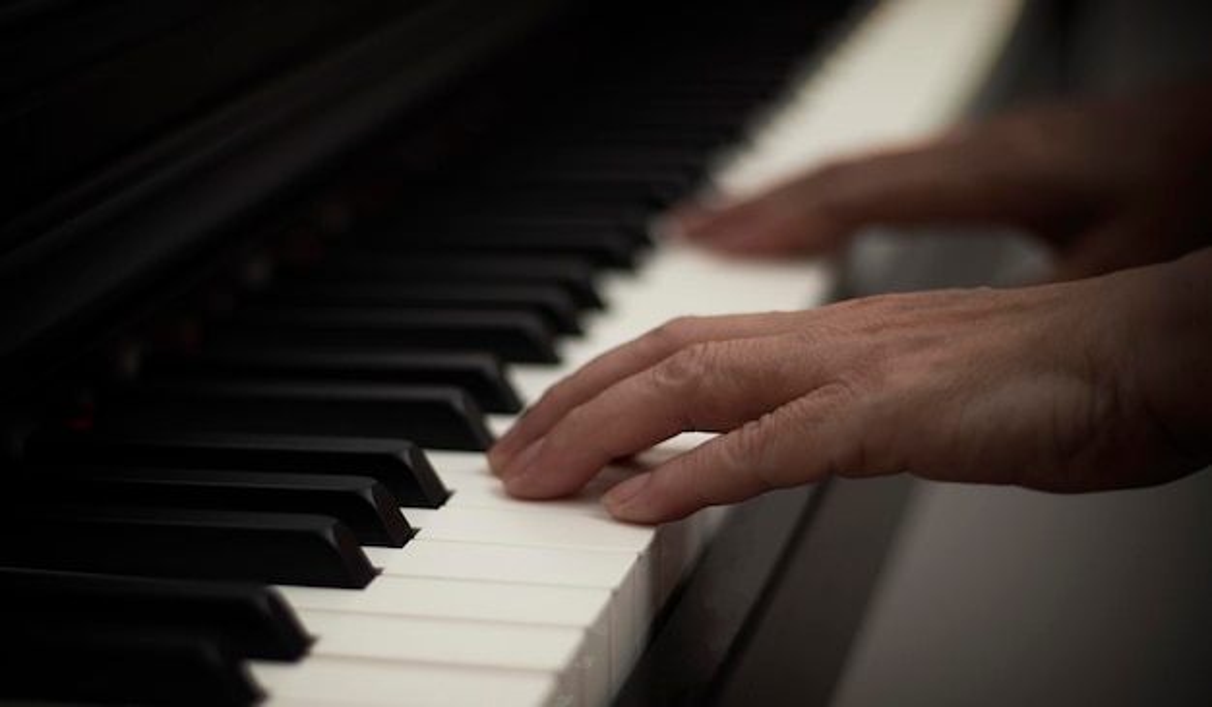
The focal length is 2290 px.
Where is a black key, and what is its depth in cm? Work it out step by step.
Location: (250, 454)
Edges: (26, 442), (432, 469)
Span in pixels = sqrt((432 - 26)^2 + (469 - 442)^2) = 407 px
Physical span ≈ 8.5 cm
Depth = focal length * physical span / span in pixels = 2290 * 8.5 / 407 = 47.8 cm
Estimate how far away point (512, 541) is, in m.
0.45
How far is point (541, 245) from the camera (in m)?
0.63
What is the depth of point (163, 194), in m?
0.51
